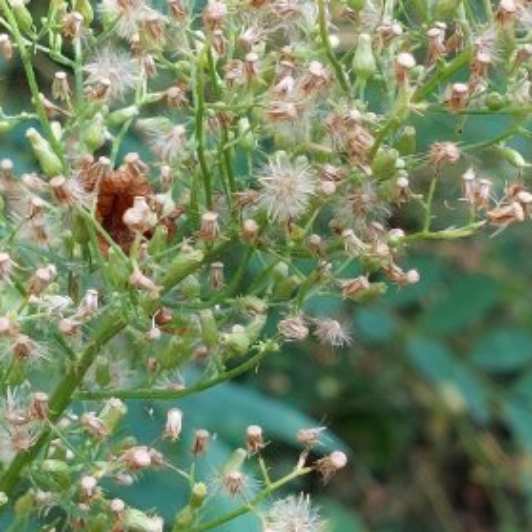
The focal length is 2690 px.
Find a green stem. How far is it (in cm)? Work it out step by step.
Position in the image: (182, 391)
Endpoints: (81, 397), (275, 347)
Size in pixels = sqrt((275 - 81)**2 + (397 - 347)**2) = 200 px
True size ~ 1.9 cm
Distance = focal length * true size / size in pixels = 2690 * 1.9 / 200 = 25.6 cm
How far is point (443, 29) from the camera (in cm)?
25.7
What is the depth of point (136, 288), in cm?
25.4
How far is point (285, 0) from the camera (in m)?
0.259
